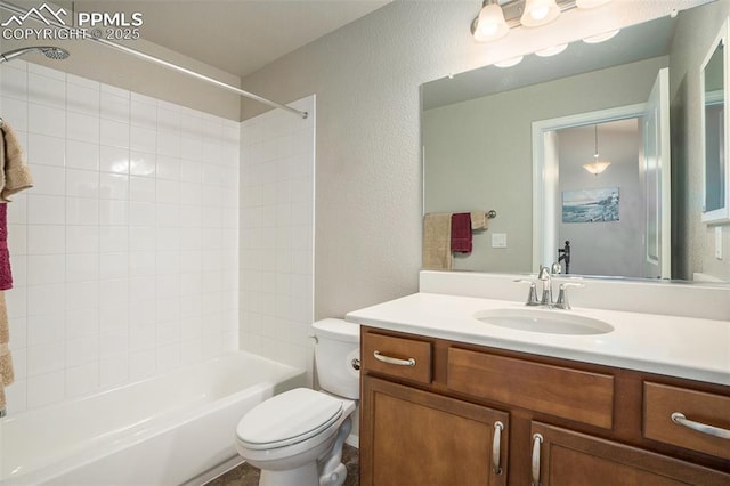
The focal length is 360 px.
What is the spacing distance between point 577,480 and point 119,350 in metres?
2.29

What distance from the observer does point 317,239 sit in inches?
85.8

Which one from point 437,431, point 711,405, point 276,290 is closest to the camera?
point 711,405

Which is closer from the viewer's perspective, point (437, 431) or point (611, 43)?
point (437, 431)

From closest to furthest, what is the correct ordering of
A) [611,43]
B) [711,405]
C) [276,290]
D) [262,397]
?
[711,405], [611,43], [262,397], [276,290]

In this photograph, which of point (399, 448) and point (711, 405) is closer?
point (711, 405)

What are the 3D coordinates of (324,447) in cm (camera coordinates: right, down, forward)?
(-16, 82, 142)

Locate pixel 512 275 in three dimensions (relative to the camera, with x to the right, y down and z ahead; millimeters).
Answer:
(626, 138, 1504)

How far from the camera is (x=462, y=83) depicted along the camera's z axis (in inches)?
64.2

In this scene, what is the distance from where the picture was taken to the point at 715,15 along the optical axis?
113 centimetres

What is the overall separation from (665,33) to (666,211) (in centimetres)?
61

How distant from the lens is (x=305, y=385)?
224 cm

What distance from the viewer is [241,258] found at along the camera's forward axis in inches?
105

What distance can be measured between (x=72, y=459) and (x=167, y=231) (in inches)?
51.5

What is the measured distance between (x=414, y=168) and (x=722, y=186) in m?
1.11

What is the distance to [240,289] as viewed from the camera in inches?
105

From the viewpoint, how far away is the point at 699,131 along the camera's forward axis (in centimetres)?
116

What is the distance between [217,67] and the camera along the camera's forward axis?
2.52 metres

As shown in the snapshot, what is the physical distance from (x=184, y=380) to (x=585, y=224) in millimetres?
2397

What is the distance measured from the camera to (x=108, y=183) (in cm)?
202

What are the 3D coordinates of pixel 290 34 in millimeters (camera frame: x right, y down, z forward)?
(-443, -1235, 2107)

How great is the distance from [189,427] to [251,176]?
1.64 metres
